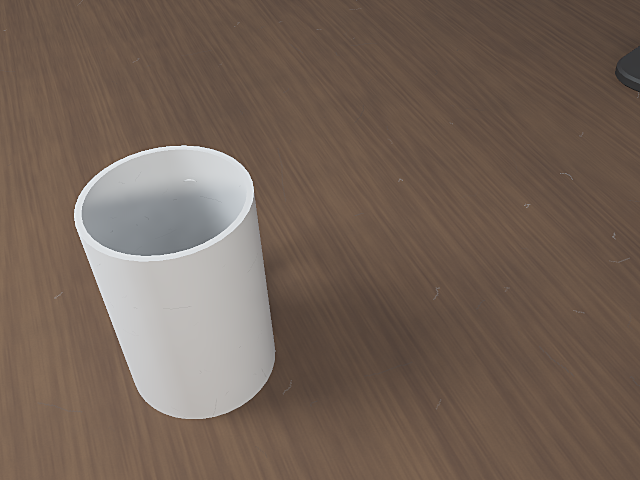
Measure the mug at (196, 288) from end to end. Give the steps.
Physical span: about 13.2 cm
Edge pixels: (144, 151), (240, 405)
Span in pixels = sqrt((240 - 144)^2 + (405 - 151)^2) = 272 px
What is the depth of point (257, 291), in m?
0.319
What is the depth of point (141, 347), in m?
0.312
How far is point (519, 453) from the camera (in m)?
0.326
